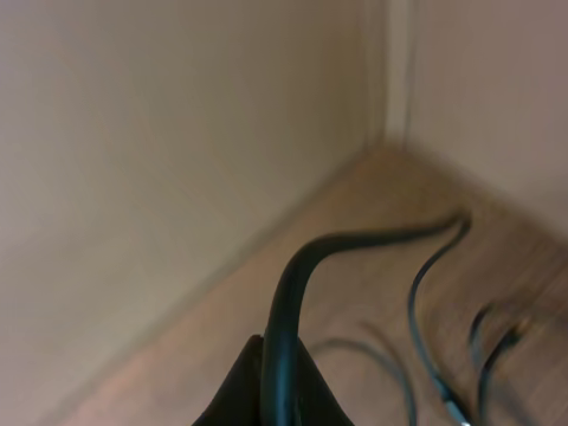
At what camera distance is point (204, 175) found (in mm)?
364

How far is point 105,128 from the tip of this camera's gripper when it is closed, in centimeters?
23.9

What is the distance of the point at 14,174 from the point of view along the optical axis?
252 millimetres

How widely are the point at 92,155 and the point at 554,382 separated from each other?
0.43m

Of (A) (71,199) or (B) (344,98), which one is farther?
(B) (344,98)

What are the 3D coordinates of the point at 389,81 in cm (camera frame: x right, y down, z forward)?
(12.0, -14.9, 43.5)

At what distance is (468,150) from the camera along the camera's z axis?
0.41 meters

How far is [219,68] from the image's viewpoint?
303mm

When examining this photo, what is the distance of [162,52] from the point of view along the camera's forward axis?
26.7 cm

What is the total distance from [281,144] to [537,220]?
0.29 m

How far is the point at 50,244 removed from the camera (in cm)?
30.1

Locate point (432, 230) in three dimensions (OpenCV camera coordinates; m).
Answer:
(0.168, 0.019, 0.437)

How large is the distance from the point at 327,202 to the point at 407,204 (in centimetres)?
9.7

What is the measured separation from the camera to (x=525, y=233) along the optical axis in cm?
41.3

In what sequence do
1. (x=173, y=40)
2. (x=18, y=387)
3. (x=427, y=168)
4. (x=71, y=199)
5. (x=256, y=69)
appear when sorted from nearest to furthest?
(x=173, y=40) → (x=71, y=199) → (x=256, y=69) → (x=18, y=387) → (x=427, y=168)

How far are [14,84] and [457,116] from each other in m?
0.38

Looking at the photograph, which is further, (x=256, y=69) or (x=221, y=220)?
(x=221, y=220)

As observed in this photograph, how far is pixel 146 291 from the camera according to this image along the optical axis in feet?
1.35

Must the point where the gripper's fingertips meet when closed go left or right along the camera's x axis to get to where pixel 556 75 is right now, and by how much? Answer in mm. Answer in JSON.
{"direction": "right", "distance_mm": 204}

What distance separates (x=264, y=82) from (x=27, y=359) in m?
0.34

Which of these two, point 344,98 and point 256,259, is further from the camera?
point 256,259

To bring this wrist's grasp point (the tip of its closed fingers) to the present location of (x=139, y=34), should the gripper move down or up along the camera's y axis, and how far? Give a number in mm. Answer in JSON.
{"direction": "up", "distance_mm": 152}

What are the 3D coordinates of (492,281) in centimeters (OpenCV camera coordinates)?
(21.4, 7.0, 39.6)

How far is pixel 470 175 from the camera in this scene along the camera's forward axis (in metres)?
0.44

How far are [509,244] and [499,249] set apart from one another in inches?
0.46

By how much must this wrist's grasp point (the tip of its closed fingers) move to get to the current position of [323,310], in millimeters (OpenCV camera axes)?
(45, 71, 323)

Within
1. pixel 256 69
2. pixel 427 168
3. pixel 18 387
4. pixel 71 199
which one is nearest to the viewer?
pixel 71 199
